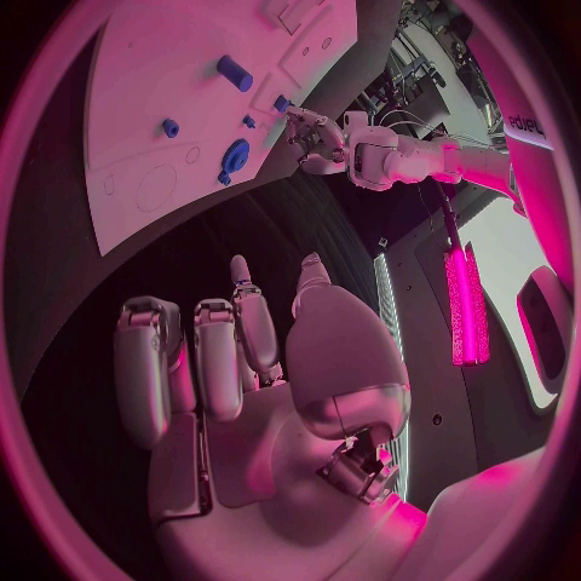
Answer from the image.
> Along the viewing direction, how far away is pixel (416, 372)? (in m)
About 1.07 m.
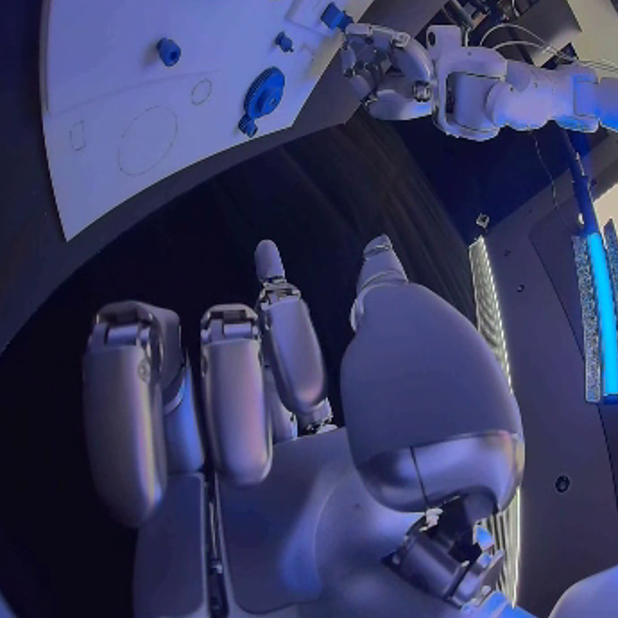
> Along the viewing direction, how far away is pixel (274, 117)? (in m)
About 0.34 m.
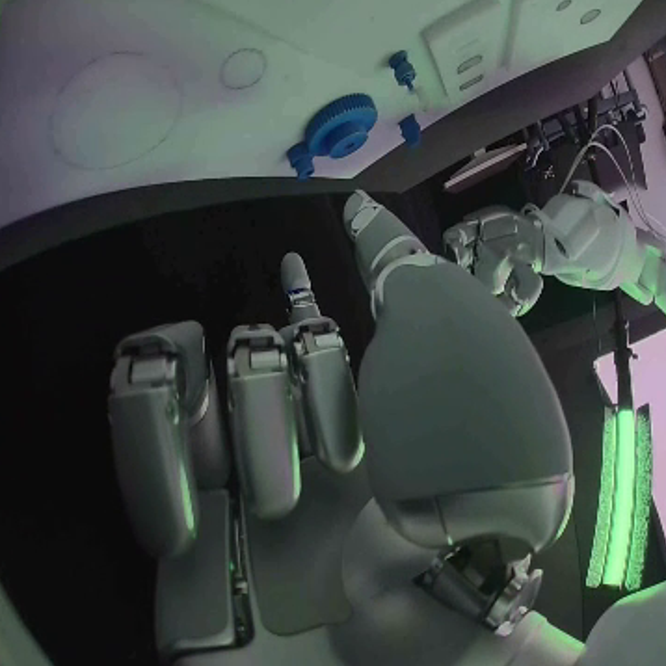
> Along the viewing direction, how far away is pixel (350, 47)? (in m)
About 0.10 m.
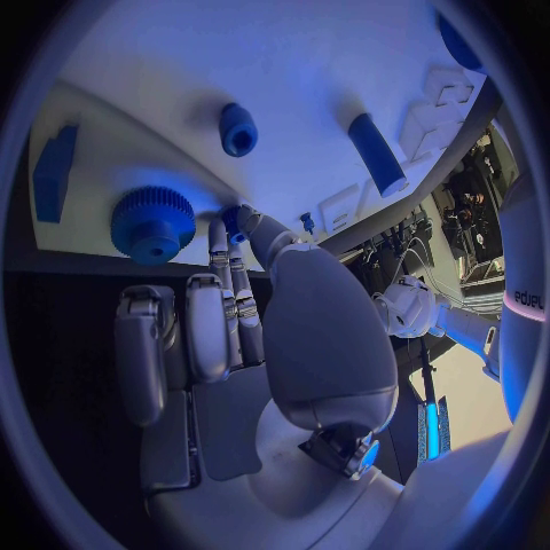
> Along the viewing direction, how far away is pixel (330, 209)? (in m)
About 0.17 m.
